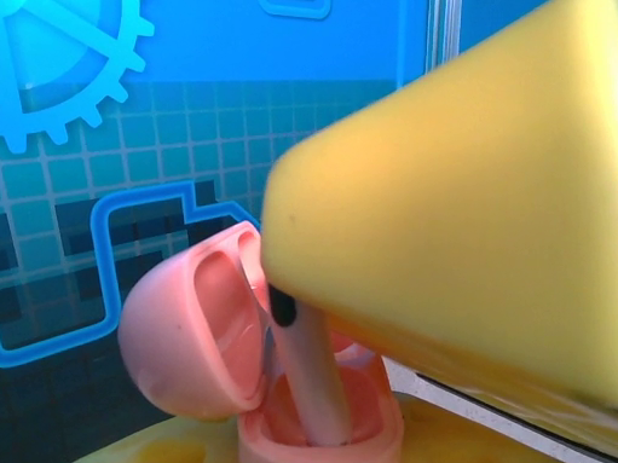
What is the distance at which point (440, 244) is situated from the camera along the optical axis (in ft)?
0.123

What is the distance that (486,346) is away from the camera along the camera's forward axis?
34 mm

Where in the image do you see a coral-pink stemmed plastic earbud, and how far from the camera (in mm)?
[318, 382], 60 mm

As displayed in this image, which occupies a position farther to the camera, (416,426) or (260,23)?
(260,23)

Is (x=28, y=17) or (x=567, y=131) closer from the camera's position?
(x=567, y=131)

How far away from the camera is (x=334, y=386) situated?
6.1cm

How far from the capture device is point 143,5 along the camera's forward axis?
0.472 m

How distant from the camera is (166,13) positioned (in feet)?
1.598

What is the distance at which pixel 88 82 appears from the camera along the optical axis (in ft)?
1.484

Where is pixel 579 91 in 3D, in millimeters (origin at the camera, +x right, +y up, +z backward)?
(20, 10, -34)

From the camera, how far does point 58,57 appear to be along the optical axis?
43.2 centimetres

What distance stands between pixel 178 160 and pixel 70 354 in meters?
0.236

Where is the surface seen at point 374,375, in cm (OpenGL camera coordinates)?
(1.1, -2.4, -7.6)

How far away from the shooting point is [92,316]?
0.495 m

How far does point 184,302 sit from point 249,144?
1.800 feet

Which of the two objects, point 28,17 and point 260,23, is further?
point 260,23

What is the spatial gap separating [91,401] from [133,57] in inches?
14.50

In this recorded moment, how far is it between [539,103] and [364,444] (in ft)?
0.155

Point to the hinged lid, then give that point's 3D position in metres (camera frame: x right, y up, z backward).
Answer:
[185, 346], at (-0.013, -0.012, -0.050)
